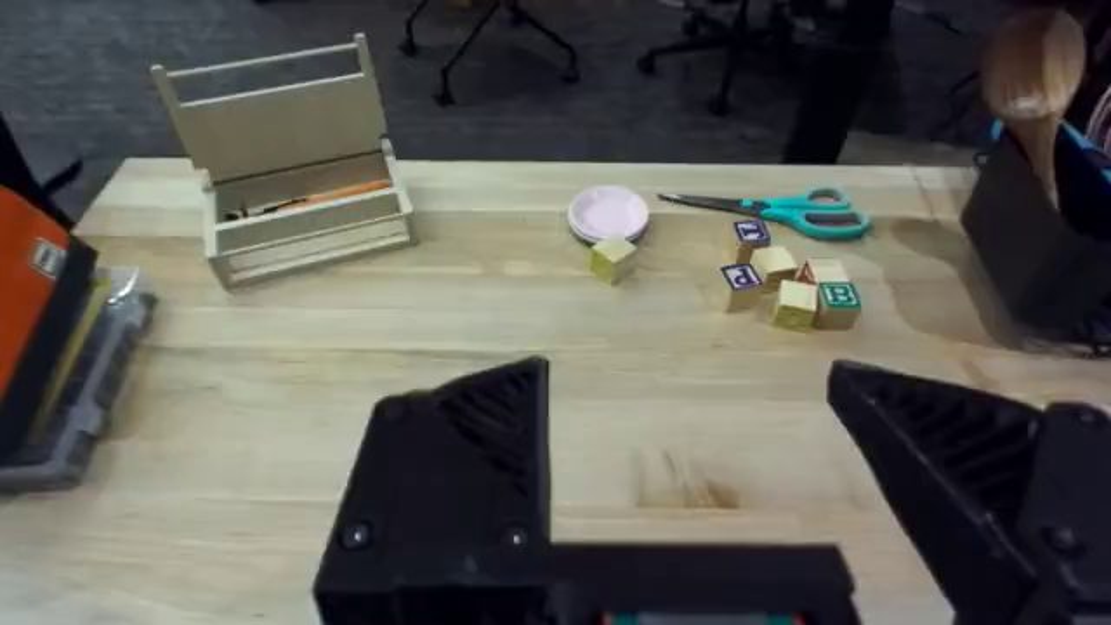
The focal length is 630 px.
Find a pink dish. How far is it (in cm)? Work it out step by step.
Pixel: (608, 210)
Endpoints: (568, 217), (646, 209)
Size in the image = √((646 − 568)² + (217 − 209)²) = 78 px
Real size ≈ 7.9 cm
Depth = focal length × real size / size in the image = 630 × 7.9 / 78 = 63.8 cm
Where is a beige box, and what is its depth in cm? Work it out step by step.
Pixel: (287, 144)
Endpoints: (207, 175), (384, 126)
Size in the image = √((384 − 207)² + (175 − 126)²) = 184 px
Real size ≈ 17.8 cm
Depth = focal length × real size / size in the image = 630 × 17.8 / 184 = 60.9 cm
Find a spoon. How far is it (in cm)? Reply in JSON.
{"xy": [1035, 51], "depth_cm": 45.9}
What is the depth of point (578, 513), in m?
0.45
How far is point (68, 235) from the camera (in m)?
0.53
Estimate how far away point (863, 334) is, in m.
0.55
